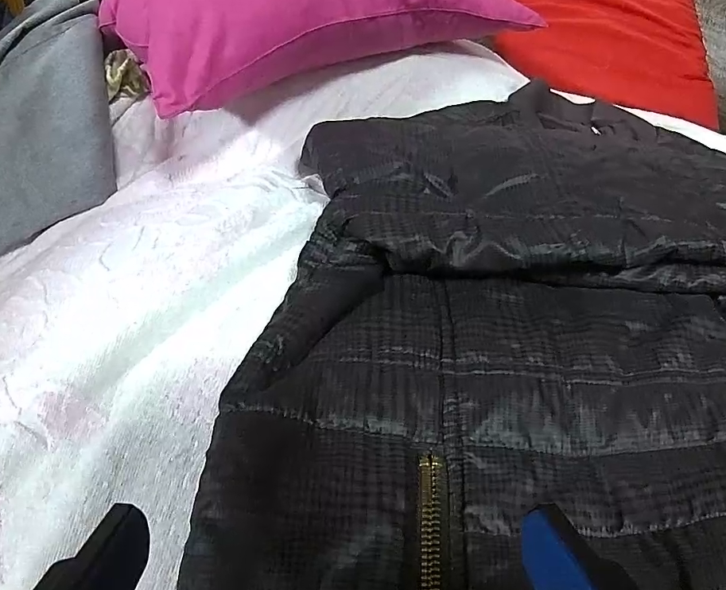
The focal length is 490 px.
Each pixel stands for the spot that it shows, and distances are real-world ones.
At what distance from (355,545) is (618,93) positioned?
0.757m

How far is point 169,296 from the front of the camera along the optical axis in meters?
0.254

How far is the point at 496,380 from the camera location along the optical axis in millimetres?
181

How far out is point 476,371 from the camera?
18.5 cm

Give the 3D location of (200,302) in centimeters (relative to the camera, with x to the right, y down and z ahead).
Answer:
(-8.5, 0.3, 24.9)

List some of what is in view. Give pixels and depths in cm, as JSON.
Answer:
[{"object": "brass pocket zipper", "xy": [430, 584], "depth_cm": 12.0}, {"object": "black quilted jacket", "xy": [609, 336], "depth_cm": 19.9}, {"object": "white bedspread", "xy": [28, 386], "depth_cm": 21.4}, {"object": "pink pillow", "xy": [298, 11], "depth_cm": 37.7}, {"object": "red pillow", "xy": [601, 11], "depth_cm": 64.5}]

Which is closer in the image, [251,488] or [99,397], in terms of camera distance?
[251,488]

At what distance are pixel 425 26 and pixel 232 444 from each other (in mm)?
450

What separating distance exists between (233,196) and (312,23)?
0.179 meters

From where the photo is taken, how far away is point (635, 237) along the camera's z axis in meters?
0.218

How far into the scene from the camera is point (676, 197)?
0.795 feet

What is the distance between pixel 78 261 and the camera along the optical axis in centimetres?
31.4

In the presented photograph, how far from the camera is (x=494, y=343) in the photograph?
0.645 ft

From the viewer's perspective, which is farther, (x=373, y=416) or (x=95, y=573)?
(x=373, y=416)

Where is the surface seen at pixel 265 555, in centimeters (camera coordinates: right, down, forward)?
(-2.7, 7.3, 12.2)

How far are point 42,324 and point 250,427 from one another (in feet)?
0.626

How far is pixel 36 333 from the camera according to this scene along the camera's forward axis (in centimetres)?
25.0

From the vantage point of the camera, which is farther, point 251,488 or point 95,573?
point 251,488
